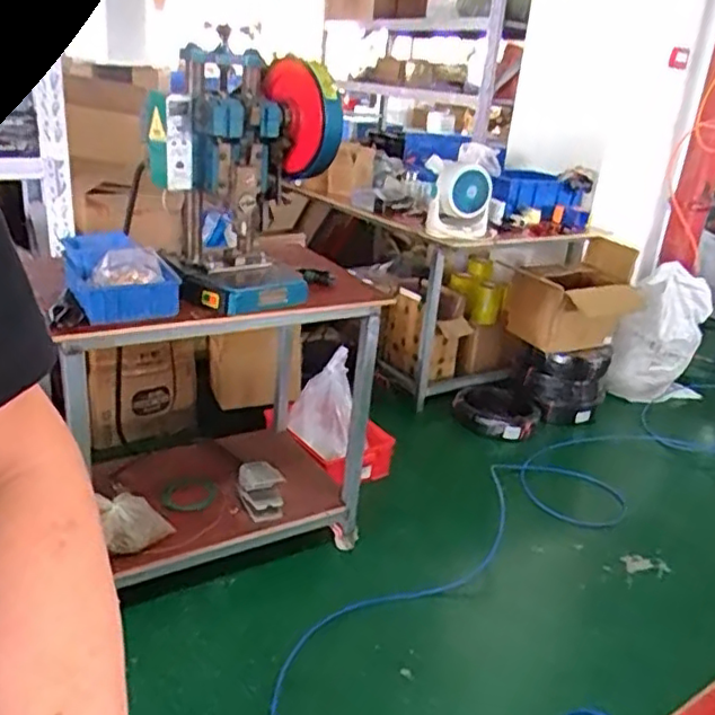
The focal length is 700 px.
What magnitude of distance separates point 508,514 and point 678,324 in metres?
1.053

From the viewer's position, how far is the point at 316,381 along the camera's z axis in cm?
232.0

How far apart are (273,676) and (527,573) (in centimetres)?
82.8

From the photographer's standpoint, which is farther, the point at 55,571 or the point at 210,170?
the point at 210,170

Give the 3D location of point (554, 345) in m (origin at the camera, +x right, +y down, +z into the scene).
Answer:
(0.736, -0.044, 2.619)

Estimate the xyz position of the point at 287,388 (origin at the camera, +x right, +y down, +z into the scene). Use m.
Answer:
(-0.235, 0.103, 2.330)

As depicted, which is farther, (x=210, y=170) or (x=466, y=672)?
(x=466, y=672)

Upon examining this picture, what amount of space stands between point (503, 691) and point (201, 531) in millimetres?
853

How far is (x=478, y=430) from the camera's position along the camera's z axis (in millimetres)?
2643

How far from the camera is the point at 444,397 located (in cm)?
271.3

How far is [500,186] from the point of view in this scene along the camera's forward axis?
2625 millimetres

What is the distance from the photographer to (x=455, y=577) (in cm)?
201.9

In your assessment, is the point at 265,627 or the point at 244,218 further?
the point at 265,627

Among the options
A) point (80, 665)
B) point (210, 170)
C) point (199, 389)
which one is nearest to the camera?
point (80, 665)

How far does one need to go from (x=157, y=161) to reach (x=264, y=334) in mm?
847

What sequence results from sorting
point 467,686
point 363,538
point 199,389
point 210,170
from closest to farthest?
point 210,170 → point 467,686 → point 363,538 → point 199,389

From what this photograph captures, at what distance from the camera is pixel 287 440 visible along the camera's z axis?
2234 millimetres

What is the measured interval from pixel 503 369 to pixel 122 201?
1.527 m

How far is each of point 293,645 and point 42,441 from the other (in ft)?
4.938

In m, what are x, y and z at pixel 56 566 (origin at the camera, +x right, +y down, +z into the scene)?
(-0.159, 0.111, 0.371)

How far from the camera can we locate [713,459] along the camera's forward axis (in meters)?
2.614

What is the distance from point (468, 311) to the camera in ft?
9.081

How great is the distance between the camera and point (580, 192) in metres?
2.574
